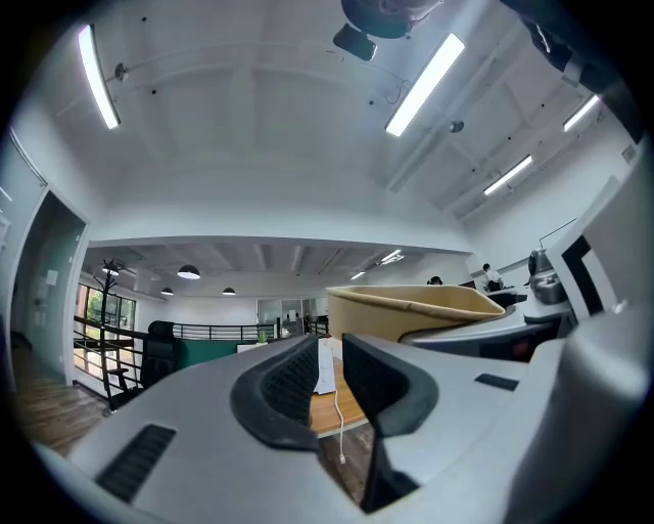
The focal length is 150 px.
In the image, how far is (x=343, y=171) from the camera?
2.653 metres

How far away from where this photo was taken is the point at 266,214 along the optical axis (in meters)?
1.901

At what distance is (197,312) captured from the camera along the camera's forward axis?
5.320 m

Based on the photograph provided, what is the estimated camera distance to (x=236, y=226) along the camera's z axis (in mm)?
1719

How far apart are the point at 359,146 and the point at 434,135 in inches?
50.89

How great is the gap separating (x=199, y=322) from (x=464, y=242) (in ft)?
32.732

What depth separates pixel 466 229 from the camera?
367.5 cm

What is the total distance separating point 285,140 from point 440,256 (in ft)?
18.439

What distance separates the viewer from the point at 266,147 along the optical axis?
208.1cm

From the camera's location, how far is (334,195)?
2.367 meters

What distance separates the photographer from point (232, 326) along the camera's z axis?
5745 millimetres

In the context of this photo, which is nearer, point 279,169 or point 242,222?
point 242,222

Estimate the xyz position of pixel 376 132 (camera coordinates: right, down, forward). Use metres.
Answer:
(0.764, -2.062, 1.981)

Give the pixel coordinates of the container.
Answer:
[409,308]

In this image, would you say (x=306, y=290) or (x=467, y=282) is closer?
(x=467, y=282)

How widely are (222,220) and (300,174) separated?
1421mm

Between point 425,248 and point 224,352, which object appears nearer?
point 224,352

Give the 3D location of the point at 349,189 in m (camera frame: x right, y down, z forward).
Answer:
(0.370, -1.246, 2.525)
